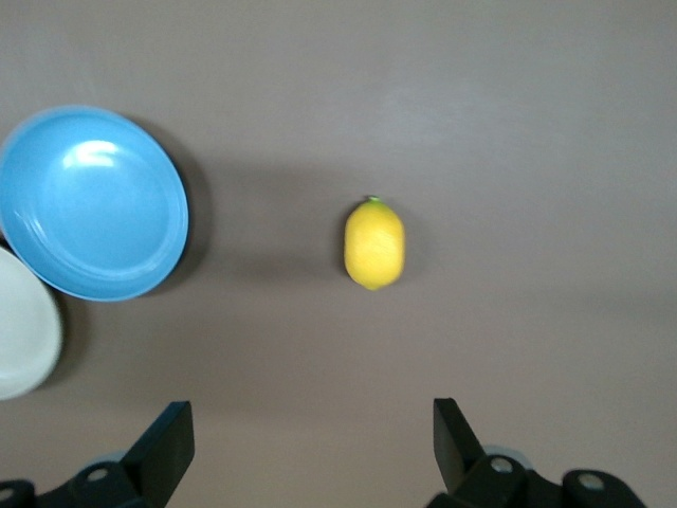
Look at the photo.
Tell me the sideways offset of the lemon located at (374,230) relative to the end effector.
=> 4.5cm right
Tell me the sideways offset of the blue plate located at (95,206) relative to the end effector.
=> 24.6cm left
What is the depth gap between the gripper fingertips and the blue plate located at (95,206), along the approach direction only?
=> 27.9cm
